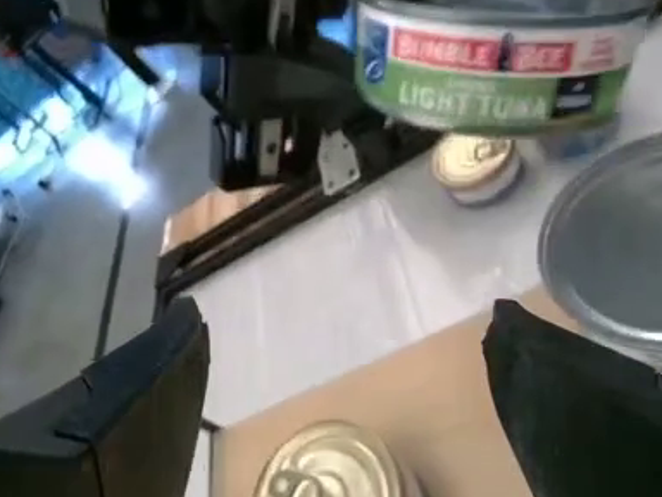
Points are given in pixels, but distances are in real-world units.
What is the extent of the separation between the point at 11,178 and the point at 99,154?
1375mm

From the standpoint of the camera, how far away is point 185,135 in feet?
11.095

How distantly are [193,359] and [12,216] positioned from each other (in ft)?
16.351

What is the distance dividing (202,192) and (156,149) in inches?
35.01

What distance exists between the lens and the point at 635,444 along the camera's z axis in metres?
0.068

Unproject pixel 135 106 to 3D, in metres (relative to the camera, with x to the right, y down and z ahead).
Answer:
(-1.535, -1.113, 4.240)

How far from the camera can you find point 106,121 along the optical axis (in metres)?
4.434

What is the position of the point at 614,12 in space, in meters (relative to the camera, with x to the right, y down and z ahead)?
(0.072, -0.060, 0.144)

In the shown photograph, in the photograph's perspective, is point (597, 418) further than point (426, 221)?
No

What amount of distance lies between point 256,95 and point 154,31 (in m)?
0.050

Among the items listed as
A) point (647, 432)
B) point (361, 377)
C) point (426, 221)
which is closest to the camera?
point (647, 432)

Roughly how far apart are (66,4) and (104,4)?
0.021m

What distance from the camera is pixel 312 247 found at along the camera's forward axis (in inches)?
27.28

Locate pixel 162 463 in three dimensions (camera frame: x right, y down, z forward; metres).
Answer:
(-0.024, 0.031, 0.079)

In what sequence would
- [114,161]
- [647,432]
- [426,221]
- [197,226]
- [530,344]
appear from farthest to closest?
[114,161]
[197,226]
[426,221]
[530,344]
[647,432]

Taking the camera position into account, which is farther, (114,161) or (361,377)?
(114,161)

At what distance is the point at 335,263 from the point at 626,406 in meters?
0.588

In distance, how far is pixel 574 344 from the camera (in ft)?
0.284

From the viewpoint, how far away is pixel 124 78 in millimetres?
4731

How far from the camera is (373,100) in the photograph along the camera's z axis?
18.1cm

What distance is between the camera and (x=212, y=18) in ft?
0.777

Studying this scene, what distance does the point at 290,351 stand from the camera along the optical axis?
24.23 inches

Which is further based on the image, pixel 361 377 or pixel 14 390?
pixel 14 390
